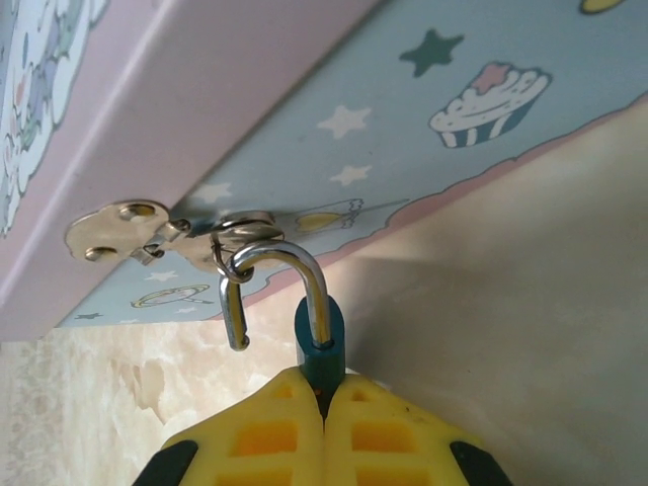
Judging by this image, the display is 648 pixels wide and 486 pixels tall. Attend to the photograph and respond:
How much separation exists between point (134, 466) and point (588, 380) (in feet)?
0.719

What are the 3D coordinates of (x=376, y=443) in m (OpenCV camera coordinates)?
(0.009, 0.036, 0.072)

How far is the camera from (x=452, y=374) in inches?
3.51

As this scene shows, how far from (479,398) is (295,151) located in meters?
0.064

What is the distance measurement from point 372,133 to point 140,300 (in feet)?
0.260

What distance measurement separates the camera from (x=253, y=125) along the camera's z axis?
52 millimetres

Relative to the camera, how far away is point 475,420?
0.084m

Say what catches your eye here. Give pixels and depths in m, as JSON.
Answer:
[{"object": "light-blue cartoon tin", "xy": [405, 132], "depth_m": 0.063}, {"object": "hasp", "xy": [122, 228], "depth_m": 0.065}, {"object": "padlock", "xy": [322, 346], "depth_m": 0.085}, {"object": "silvery shackle", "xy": [304, 265], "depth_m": 0.078}]

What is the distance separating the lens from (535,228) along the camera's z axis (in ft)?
0.261

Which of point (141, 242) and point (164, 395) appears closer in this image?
point (141, 242)

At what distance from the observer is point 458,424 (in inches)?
3.42

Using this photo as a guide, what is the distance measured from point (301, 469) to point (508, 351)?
0.160 ft

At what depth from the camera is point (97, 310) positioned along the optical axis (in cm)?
10.5

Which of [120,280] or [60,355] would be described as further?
[60,355]

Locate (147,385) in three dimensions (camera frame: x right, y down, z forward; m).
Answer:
(-0.091, 0.071, 0.203)

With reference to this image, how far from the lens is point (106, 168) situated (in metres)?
0.052

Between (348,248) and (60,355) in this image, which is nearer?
(348,248)

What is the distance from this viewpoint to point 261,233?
0.255 feet
